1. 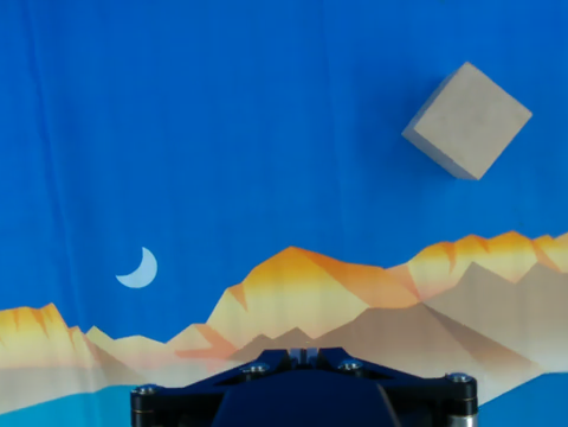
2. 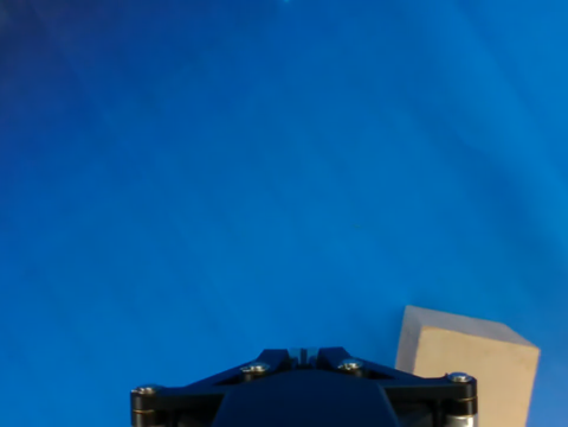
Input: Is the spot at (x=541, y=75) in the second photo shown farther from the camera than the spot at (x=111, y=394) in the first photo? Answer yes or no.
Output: no
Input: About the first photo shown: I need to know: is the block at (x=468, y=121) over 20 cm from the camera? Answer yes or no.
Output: yes
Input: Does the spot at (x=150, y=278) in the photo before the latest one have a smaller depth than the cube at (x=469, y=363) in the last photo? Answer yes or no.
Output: no
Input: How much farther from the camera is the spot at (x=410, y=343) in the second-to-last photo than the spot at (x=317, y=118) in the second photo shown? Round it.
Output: 12 cm
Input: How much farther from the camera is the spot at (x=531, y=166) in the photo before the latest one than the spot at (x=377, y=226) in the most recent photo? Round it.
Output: 10 cm
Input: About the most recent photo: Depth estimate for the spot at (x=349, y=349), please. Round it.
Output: approx. 33 cm
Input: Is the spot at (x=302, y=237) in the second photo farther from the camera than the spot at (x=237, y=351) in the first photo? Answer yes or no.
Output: no
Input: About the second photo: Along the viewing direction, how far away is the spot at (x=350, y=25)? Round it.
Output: approx. 33 cm
